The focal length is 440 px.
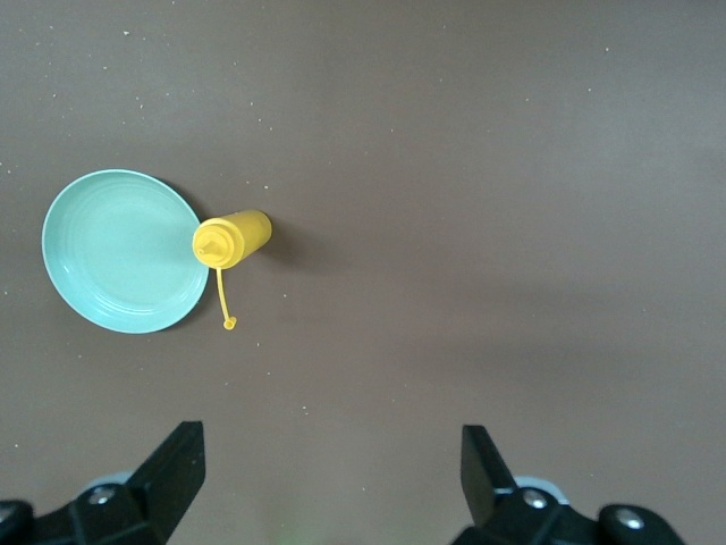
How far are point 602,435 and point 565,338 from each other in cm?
15.8

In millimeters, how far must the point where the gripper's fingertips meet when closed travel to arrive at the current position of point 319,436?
472

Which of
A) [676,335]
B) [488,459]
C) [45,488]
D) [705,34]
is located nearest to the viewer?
[488,459]

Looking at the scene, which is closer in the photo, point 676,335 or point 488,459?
point 488,459

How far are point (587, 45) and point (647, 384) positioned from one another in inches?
17.27

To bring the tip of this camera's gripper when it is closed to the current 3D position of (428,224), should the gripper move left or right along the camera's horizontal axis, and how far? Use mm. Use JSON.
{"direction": "right", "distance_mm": 87}

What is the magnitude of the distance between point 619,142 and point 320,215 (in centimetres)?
36.8

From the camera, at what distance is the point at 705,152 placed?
0.521 m

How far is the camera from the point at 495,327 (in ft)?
1.866

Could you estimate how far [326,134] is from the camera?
1.686ft

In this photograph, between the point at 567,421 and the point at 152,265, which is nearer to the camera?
the point at 152,265

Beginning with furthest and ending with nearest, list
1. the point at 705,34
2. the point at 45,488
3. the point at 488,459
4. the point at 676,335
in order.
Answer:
the point at 45,488
the point at 676,335
the point at 705,34
the point at 488,459

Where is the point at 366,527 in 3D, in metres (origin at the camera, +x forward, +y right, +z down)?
(0.638, 0.001, 0.370)

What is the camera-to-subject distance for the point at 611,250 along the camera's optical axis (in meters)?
0.547

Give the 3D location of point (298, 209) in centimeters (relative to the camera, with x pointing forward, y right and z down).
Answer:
(53.3, -8.1, -7.9)

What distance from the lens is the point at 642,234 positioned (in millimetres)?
543

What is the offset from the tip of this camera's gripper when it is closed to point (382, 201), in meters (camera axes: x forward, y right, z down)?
(0.367, 0.031, -0.148)

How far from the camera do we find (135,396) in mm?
589

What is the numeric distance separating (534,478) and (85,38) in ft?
2.615

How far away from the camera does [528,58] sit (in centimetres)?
49.7

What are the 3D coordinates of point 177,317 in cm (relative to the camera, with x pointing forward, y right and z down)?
(53.8, -23.2, 5.3)

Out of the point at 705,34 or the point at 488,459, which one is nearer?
the point at 488,459

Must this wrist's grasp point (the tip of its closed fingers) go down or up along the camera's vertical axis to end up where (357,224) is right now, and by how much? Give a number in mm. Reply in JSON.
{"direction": "up", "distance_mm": 121}

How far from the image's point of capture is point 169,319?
0.541 meters

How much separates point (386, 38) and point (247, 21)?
0.156 meters

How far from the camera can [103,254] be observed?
1.769 feet

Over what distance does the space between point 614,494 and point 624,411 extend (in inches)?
5.21
